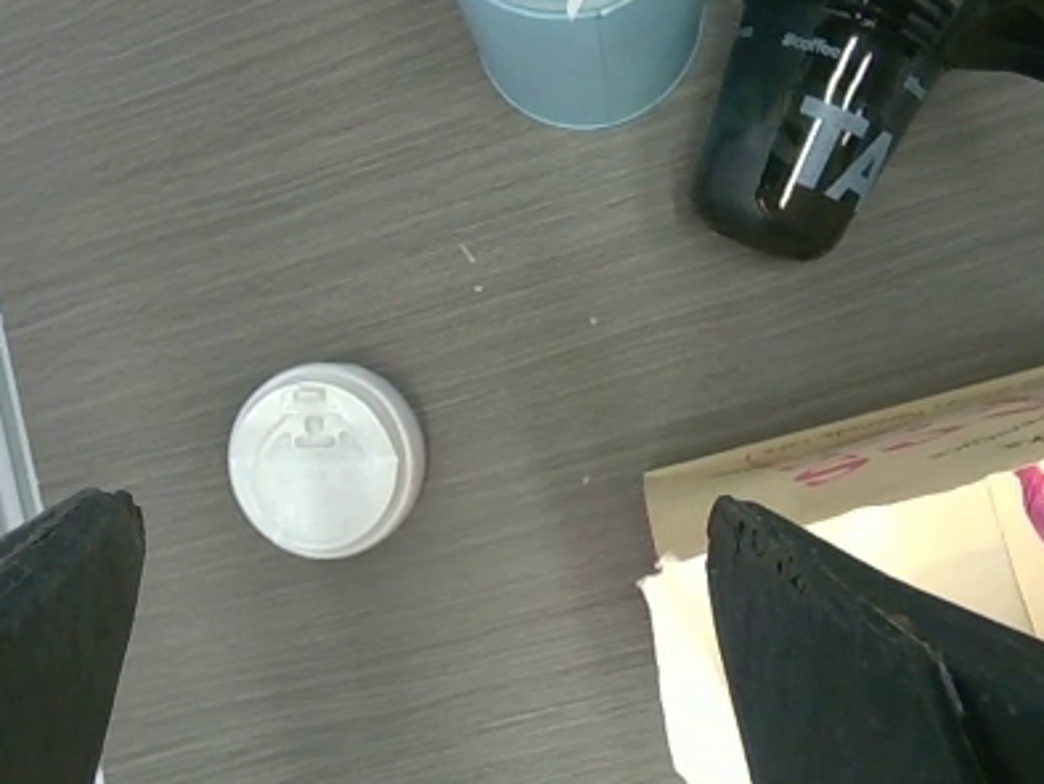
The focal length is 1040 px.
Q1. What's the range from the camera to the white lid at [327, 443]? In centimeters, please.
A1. 47.0 centimeters from the camera.

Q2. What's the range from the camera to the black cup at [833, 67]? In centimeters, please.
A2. 39.2 centimeters from the camera.

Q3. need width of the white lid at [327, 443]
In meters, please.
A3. The white lid at [327, 443]: about 0.089 meters.

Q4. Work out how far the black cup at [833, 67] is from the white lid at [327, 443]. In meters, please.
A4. Somewhere around 0.260 meters.

